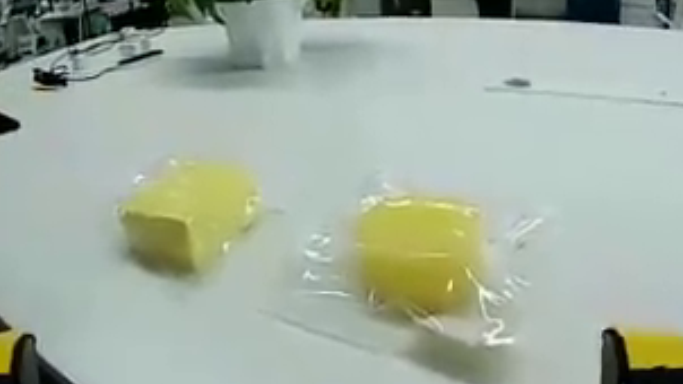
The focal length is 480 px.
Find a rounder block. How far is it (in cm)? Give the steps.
Location: (421, 251)
Edge pixels: (353, 256), (485, 256)
Apparent span = 485 - 353 = 132 px
Physical span: about 7.4 cm
Distance = focal length * physical span / apparent span = 480 * 7.4 / 132 = 26.9 cm
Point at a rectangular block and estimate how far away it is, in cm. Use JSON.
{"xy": [186, 211], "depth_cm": 31.2}
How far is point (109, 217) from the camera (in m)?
0.39
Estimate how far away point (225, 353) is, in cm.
23.9
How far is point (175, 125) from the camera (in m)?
0.61
